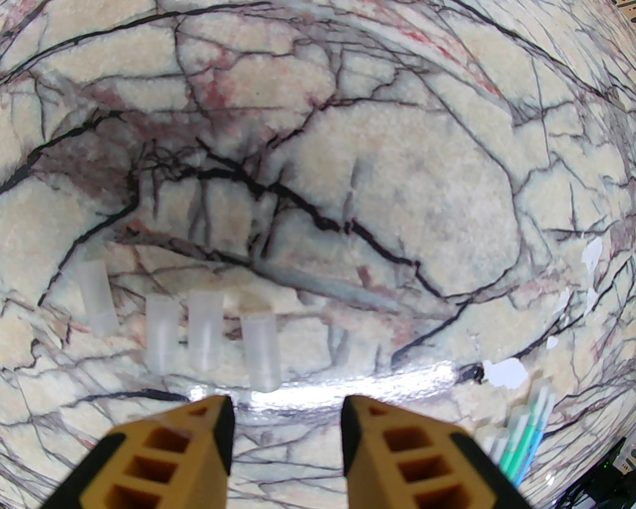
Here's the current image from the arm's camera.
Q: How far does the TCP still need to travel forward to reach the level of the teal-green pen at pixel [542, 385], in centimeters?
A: The teal-green pen at pixel [542, 385] is 2.8 centimeters ahead.
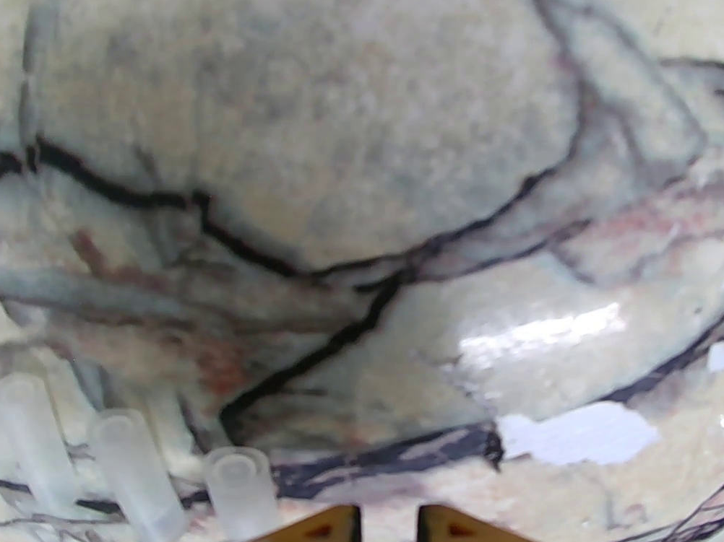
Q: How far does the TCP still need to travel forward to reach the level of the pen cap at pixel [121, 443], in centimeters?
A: The pen cap at pixel [121, 443] is 0.6 centimeters ahead.
